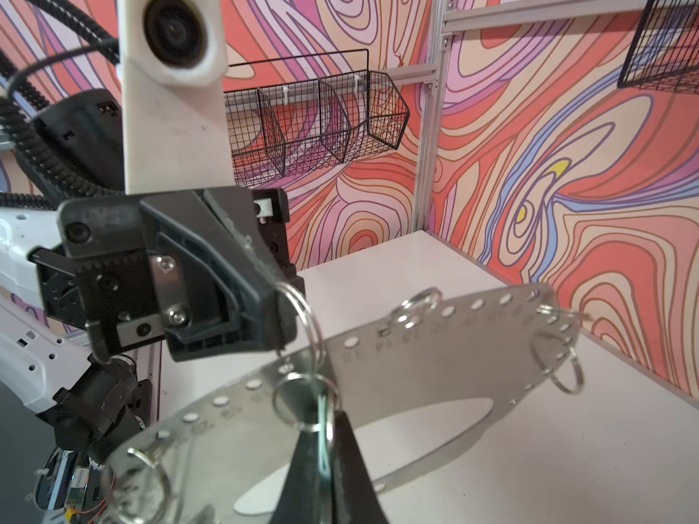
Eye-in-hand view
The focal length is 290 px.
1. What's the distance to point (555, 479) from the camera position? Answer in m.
About 0.383 meters from the camera.
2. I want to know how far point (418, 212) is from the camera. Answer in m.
Approximately 0.889 meters.
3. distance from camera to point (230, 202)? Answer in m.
Roughly 0.113 meters from the viewpoint.
